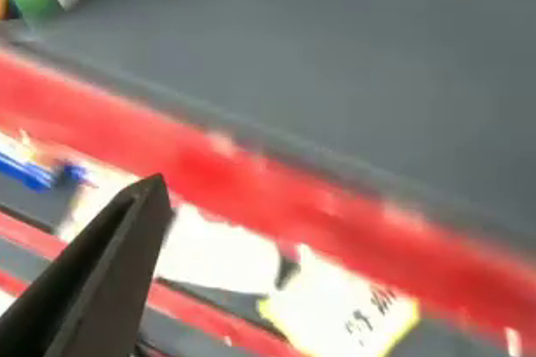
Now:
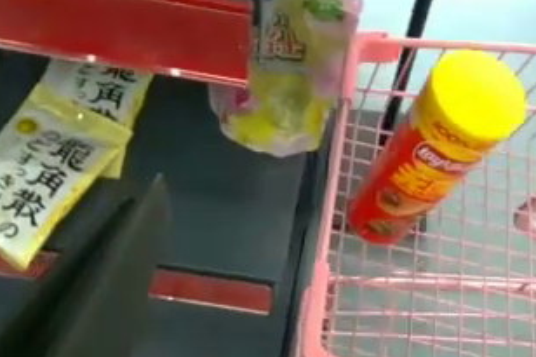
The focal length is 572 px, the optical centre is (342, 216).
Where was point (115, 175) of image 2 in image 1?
hidden
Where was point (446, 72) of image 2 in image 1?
out of view
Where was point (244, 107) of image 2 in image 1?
out of view
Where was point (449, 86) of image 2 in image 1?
out of view
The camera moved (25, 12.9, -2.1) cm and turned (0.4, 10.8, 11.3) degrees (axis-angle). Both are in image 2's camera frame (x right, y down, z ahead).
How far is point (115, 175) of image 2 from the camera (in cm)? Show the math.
In image 1: hidden, so can't triangulate
Depth ≈ 65.6 cm
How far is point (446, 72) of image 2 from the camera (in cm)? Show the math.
In image 1: out of view, so can't triangulate
Depth ≈ 38.3 cm
